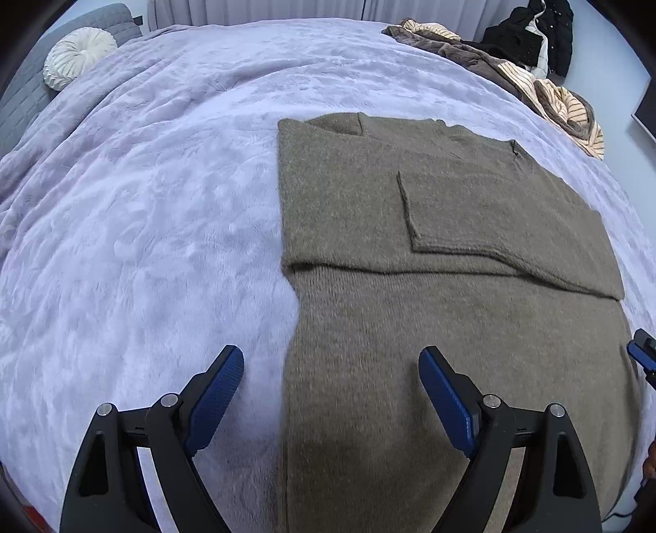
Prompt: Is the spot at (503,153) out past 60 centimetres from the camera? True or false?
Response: false

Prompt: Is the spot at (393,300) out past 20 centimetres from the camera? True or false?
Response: false

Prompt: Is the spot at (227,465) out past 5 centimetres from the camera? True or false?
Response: true

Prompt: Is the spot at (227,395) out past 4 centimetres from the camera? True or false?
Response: true

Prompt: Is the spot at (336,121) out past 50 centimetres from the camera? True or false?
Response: false

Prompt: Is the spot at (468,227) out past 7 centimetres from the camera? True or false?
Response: true

